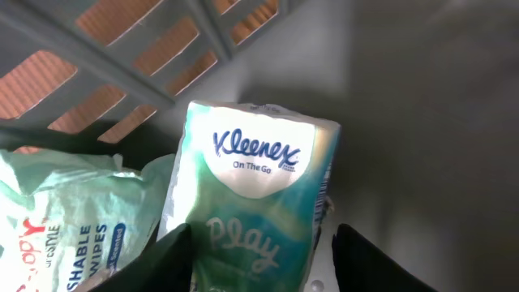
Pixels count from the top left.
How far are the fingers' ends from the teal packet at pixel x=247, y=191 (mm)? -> 27 mm
